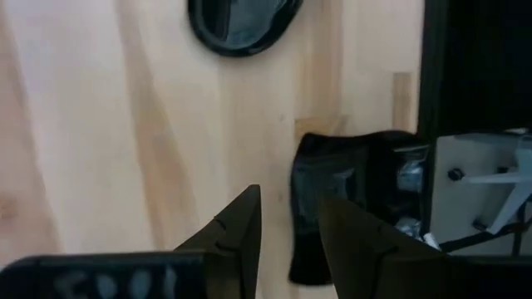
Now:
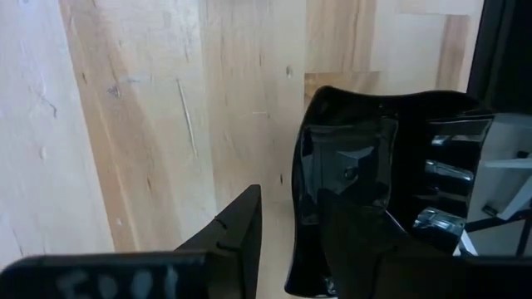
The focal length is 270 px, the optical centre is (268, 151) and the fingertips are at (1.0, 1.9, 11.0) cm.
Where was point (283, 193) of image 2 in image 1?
[282, 209]
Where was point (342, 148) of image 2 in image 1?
[328, 171]
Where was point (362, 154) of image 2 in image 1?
[346, 174]
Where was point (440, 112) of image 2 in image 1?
[397, 143]
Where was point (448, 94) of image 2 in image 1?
[397, 132]
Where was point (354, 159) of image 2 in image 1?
[341, 177]
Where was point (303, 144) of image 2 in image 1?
[296, 172]
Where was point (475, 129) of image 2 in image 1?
[420, 154]
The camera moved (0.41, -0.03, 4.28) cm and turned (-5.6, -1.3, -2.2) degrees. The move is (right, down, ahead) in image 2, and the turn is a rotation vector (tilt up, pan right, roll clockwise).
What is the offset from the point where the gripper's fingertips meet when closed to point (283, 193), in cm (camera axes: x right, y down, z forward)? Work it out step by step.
Match in image 1: (282, 209)
Lens distortion: small, but there's too little parallax to triangulate reliably
Estimated depth ≈ 13.3 cm
Right of the camera = (x - centre x) · depth / focal length = (283 - 268) · 13.3 / 270 = 0.7 cm
Down from the camera = (y - centre y) · depth / focal length = (193 - 151) · 13.3 / 270 = 2.1 cm
Offset = (right, down, depth) - fingertips = (0.7, 2.1, 13.3) - (1.0, 1.9, 11.0) = (-0.3, 0.2, 2.3) cm
Between the fingers? no
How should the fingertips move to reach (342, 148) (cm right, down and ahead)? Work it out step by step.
Match in image 1: (328, 171)
Lens distortion: small
With the camera's turn undone = (328, 171) rotated by (5.6, 1.3, 2.2) degrees = (334, 147)
Disparity in x = 334 - 342 = -8 px, too small to triangulate
Estimated depth ≈ 10.3 cm
Right of the camera = (x - centre x) · depth / focal length = (342 - 268) · 10.3 / 270 = 2.8 cm
Down from the camera = (y - centre y) · depth / focal length = (148 - 151) · 10.3 / 270 = -0.1 cm
Offset = (right, down, depth) - fingertips = (2.8, -0.1, 10.3) - (1.0, 1.9, 11.0) = (1.8, -2.0, -0.7) cm
Between the fingers? no
